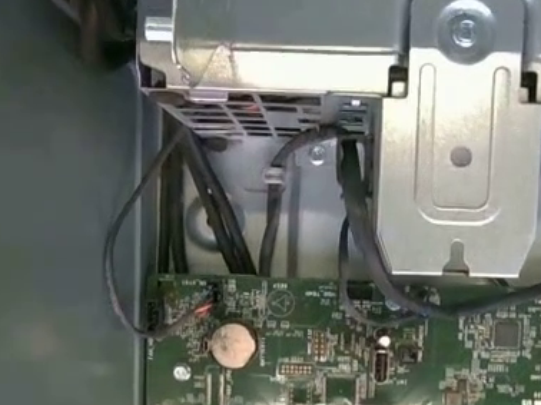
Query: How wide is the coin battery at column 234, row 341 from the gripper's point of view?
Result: 2.3 cm.
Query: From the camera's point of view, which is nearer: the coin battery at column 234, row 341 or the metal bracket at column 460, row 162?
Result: The metal bracket.
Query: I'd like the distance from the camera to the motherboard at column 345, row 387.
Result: 26.0 cm.
